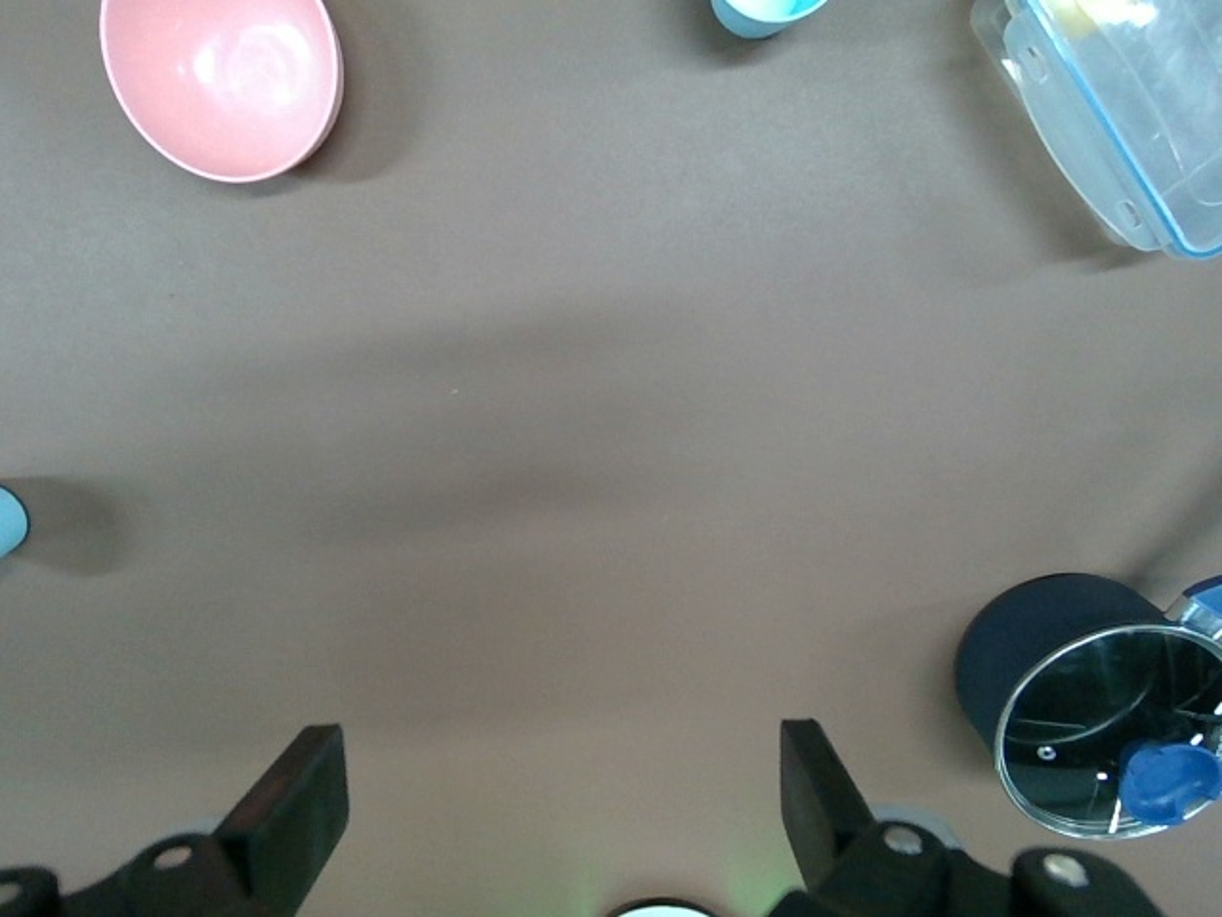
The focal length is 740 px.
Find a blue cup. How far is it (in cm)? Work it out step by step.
Position in the image: (14, 524)
Endpoints: (14, 495), (14, 549)
Size in pixels = 549 - 495 = 54 px
True size ~ 4.1 cm
Distance from the camera = focal length * true size / size in pixels = 740 * 4.1 / 54 = 56.2 cm
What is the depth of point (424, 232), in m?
0.493
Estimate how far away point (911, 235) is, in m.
0.481
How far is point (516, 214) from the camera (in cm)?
48.7
